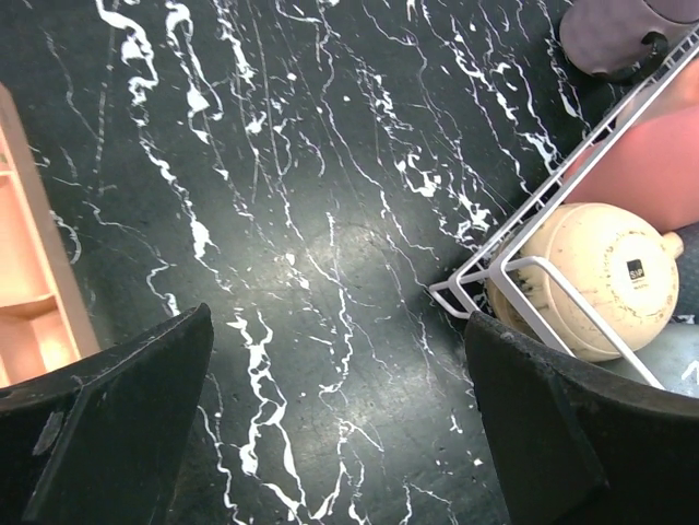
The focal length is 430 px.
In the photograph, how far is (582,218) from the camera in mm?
248

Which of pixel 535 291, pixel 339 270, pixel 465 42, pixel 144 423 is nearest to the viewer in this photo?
pixel 144 423

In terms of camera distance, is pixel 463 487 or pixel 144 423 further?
pixel 463 487

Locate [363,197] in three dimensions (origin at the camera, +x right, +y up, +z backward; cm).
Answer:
(1.8, 5.6, -35.1)

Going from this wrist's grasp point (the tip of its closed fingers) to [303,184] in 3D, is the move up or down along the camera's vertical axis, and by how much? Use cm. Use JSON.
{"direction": "up", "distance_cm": 8.3}

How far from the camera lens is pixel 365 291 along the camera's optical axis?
338 mm

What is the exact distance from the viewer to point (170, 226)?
312 mm

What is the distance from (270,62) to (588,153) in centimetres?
26.6

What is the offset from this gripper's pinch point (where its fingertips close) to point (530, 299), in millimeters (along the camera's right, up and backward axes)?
(115, -1, -106)

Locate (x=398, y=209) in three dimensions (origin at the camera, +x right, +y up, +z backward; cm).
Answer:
(4.7, 4.6, -35.7)

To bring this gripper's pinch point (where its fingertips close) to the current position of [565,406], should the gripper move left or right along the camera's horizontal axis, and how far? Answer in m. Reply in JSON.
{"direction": "right", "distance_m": 0.045}

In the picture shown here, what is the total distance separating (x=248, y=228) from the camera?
32.5 centimetres

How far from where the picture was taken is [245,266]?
32.0cm

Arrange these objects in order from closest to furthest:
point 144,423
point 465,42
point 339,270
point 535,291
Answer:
point 144,423 < point 535,291 < point 339,270 < point 465,42

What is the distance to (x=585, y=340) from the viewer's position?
24.4 cm

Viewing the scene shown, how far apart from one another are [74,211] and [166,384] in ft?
0.804

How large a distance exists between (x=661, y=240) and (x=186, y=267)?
0.306 m

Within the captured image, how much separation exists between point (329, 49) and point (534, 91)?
0.203 meters

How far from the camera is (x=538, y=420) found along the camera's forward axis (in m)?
0.092

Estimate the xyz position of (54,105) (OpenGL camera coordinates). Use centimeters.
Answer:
(-20.9, 11.6, -30.8)

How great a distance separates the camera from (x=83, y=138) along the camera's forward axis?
12.15 inches

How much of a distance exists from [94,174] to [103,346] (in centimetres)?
12.3

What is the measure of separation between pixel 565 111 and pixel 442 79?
0.429ft

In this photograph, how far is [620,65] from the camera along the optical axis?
1.303ft

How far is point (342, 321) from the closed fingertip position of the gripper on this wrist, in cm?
18.2

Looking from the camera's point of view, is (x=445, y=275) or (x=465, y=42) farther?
(x=465, y=42)
